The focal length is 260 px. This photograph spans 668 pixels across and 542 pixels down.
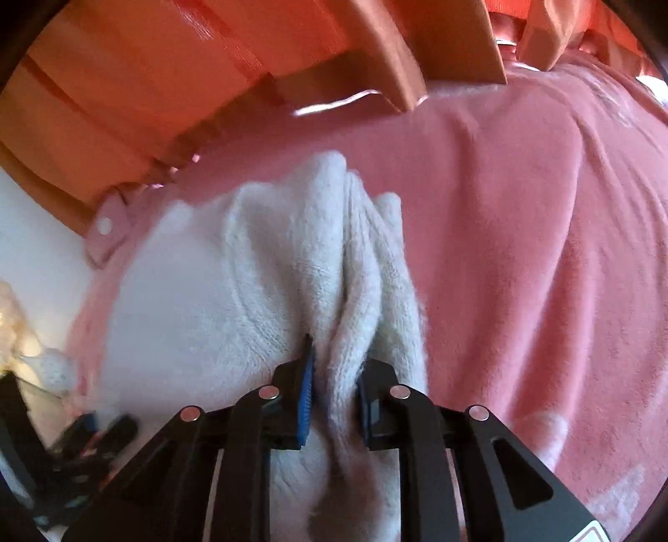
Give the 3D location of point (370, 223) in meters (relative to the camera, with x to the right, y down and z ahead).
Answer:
(0.021, -0.030, 0.141)

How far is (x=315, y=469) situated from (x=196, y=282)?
0.143 meters

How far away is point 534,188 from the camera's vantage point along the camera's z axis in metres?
0.144

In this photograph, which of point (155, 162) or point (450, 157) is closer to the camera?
point (450, 157)

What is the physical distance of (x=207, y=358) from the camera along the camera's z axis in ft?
0.456

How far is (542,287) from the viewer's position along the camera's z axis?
0.110 metres

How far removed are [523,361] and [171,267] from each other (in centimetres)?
24.9

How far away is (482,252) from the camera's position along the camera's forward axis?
135mm

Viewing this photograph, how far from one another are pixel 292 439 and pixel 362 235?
10.1 centimetres

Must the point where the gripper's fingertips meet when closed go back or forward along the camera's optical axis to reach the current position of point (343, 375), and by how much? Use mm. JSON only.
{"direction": "back", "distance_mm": 37}

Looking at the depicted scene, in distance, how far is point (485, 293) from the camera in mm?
122

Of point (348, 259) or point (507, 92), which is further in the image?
point (507, 92)

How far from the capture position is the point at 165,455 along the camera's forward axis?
0.050 meters

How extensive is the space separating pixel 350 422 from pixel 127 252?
567mm

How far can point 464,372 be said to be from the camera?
107 mm

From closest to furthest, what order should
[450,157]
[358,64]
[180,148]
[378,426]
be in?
[378,426], [450,157], [358,64], [180,148]

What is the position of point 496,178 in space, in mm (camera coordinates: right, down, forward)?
(127, -76, 159)

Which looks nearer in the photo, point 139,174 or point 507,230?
point 507,230

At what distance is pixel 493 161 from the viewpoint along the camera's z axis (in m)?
0.167

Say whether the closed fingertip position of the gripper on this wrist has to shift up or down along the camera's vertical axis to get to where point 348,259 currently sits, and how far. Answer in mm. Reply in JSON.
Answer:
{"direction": "up", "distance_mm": 45}

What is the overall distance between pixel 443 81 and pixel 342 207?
0.296 metres

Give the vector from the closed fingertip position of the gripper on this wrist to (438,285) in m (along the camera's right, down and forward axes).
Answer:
(0.060, -0.031, 0.011)

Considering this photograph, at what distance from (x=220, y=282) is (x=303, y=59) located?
36.7 centimetres

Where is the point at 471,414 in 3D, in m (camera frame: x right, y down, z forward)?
(0.044, 0.044, 0.065)

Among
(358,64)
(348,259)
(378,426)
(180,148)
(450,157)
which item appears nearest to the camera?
(378,426)

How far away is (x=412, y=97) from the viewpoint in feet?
0.783

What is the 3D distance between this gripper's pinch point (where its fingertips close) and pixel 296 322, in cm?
2.4
